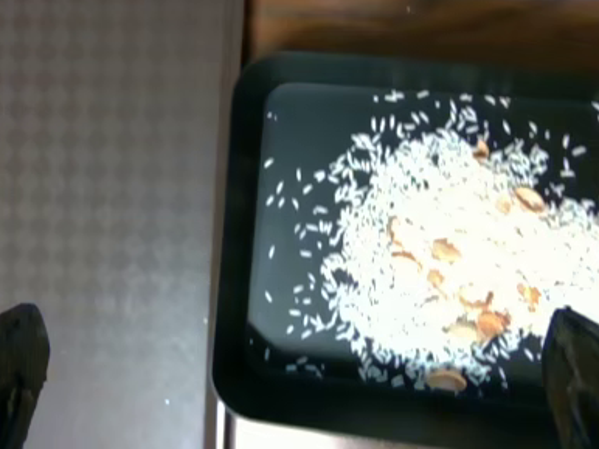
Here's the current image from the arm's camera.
Query: For alignment with the black tray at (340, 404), is a rightward move of the end effector required?
Result: yes
Query: How far must the end effector move forward until its tips are level with the black tray? Write numbers in words.
Result: twelve centimetres
Query: My hand camera: how far up or down to the black tray from my aim? Write numbers in words.
Result: sixteen centimetres down
